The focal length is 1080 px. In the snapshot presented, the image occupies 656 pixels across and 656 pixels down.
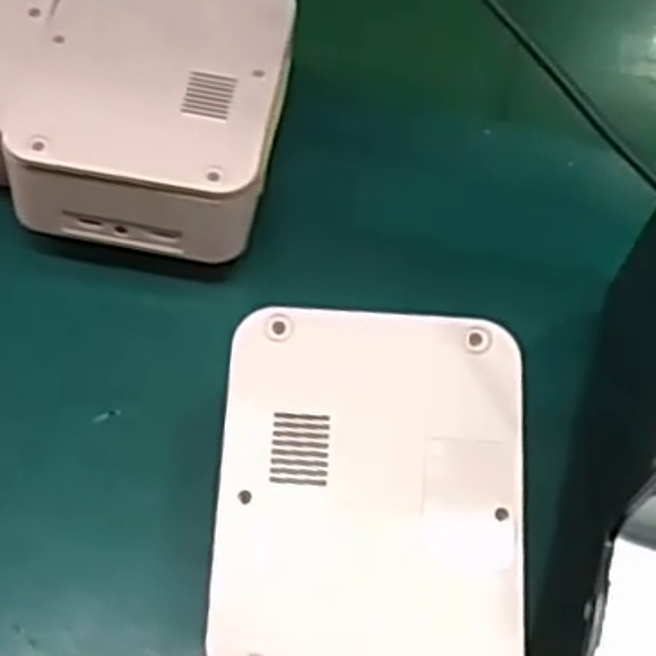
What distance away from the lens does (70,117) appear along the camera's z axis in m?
0.409

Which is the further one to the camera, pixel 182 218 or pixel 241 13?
pixel 241 13

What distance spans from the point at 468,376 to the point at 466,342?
0.013 metres

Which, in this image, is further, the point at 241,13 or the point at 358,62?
the point at 358,62

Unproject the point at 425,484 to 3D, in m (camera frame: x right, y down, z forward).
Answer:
(0.031, 0.050, 0.349)

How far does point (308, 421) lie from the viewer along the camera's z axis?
0.358m

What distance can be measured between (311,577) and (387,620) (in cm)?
2.7

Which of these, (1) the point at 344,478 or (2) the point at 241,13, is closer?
(1) the point at 344,478

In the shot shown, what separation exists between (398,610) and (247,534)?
0.053 meters

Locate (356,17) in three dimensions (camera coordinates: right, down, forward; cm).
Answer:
(1.7, -18.8, 65.5)

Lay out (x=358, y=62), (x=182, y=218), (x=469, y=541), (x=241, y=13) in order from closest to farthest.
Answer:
(x=469, y=541)
(x=182, y=218)
(x=241, y=13)
(x=358, y=62)

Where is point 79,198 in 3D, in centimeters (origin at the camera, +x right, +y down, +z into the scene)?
(-9.6, -5.0, 41.3)

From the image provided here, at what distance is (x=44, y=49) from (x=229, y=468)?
0.642ft

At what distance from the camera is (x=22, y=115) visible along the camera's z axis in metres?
0.411

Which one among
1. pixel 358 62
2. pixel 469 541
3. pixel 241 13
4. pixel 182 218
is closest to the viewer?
pixel 469 541

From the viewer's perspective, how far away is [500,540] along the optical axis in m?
0.346

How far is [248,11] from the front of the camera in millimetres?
453

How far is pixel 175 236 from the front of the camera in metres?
0.418

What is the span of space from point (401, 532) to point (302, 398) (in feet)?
0.180

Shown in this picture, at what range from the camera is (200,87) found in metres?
0.426

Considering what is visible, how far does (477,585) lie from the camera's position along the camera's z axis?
1.117ft

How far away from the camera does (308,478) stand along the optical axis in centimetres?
35.1

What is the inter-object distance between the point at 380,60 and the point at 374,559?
0.395 metres
